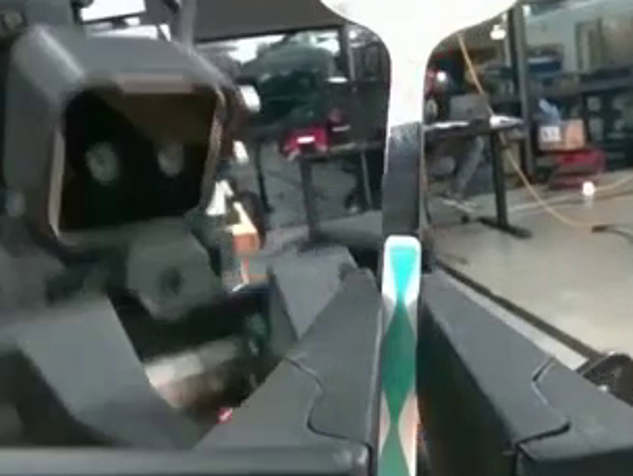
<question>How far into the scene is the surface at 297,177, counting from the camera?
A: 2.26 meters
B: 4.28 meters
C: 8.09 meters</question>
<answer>B</answer>
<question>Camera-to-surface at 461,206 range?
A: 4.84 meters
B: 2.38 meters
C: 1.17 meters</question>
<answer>A</answer>
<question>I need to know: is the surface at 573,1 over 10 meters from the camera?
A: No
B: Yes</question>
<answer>A</answer>
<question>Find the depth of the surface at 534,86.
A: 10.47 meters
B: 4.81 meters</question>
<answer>B</answer>
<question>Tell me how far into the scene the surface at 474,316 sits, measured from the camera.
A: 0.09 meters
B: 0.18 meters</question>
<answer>A</answer>
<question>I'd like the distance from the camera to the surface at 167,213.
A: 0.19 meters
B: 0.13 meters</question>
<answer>A</answer>
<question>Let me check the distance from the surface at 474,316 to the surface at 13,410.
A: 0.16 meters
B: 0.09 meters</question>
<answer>B</answer>
